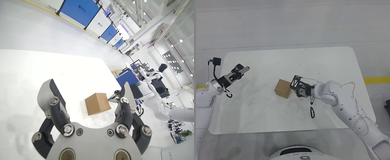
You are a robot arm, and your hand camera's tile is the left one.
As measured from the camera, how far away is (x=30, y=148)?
0.162 metres

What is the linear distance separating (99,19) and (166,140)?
23.974ft

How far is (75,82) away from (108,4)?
6479 millimetres

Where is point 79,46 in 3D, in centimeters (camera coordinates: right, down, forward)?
(-45.4, -105.0, 213.7)

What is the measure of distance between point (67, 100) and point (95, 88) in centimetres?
22.1

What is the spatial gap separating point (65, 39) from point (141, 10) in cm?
619.6

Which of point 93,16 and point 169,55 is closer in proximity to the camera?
point 93,16

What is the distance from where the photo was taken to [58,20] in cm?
204.7

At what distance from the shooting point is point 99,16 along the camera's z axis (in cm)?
307.9

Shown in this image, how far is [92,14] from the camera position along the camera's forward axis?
112.33 inches

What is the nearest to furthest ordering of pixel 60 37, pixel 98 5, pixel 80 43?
1. pixel 60 37
2. pixel 80 43
3. pixel 98 5

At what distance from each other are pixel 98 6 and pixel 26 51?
3691mm

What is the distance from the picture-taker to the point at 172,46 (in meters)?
4.977

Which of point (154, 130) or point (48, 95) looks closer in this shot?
point (48, 95)

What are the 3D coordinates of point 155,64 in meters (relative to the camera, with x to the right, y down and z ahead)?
(4.945, -1.430, 5.618)

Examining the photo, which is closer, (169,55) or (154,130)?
(154,130)

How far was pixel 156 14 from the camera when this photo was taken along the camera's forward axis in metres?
4.141

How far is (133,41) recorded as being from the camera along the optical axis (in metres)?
5.315

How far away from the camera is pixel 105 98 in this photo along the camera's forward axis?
35.9 centimetres

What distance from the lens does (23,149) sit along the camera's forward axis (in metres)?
0.152

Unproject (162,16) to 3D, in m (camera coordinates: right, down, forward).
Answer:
(4.026, -3.852, 3.742)

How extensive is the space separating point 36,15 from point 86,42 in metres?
1.540

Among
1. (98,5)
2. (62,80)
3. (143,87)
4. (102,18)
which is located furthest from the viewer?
(102,18)
